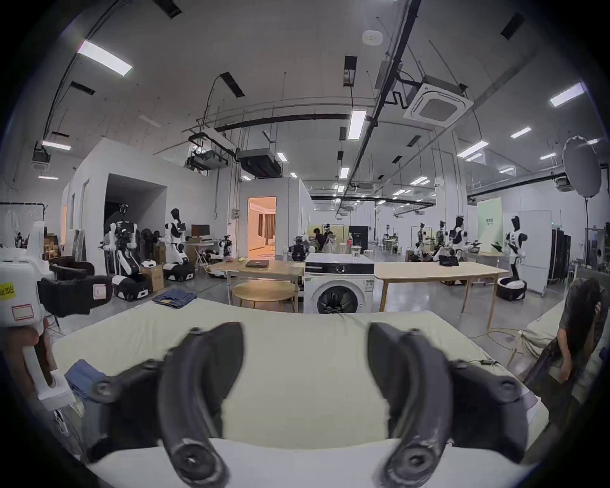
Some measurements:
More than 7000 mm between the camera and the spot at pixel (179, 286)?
No.
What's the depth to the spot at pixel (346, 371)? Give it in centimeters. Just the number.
54.9
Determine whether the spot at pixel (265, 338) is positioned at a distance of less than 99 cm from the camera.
Yes.
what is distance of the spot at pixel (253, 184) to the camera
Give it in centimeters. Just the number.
642.8
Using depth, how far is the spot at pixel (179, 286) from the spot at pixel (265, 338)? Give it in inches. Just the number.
122.0
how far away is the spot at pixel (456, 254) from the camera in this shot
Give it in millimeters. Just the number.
3176
